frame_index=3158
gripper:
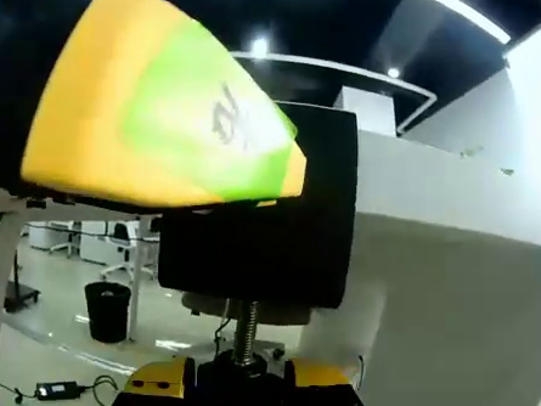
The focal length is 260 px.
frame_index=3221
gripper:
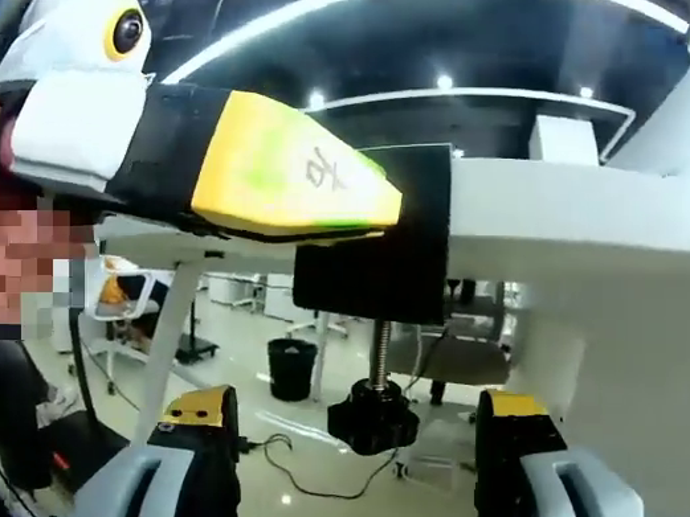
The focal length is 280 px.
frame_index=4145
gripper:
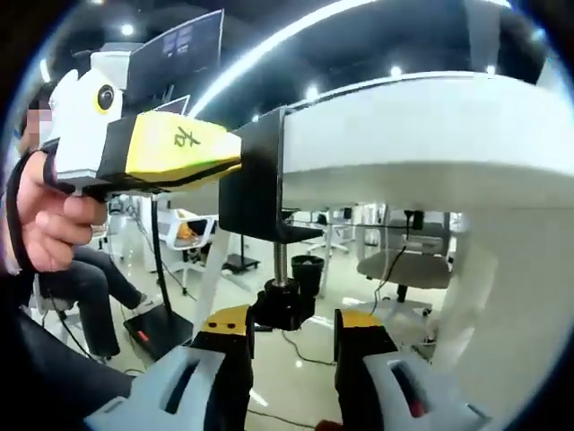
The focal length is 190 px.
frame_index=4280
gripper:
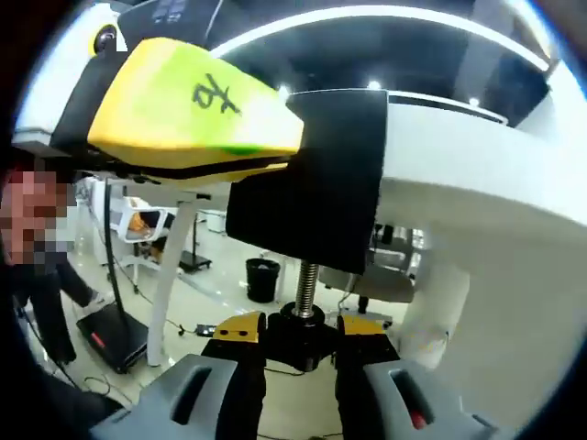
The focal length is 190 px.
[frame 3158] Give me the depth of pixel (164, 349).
108 centimeters
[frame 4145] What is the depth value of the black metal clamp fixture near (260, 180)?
8 centimeters
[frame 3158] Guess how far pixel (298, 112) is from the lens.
7 centimeters
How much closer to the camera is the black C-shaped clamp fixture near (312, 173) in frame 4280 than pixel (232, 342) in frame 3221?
203 centimeters
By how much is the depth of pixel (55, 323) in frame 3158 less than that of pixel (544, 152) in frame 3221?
135 centimeters
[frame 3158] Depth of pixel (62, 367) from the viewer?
64 centimeters
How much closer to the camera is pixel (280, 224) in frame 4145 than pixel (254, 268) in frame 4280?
126 centimeters
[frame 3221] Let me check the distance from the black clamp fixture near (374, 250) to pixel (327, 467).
101 centimeters
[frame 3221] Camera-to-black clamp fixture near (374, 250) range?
8 centimeters
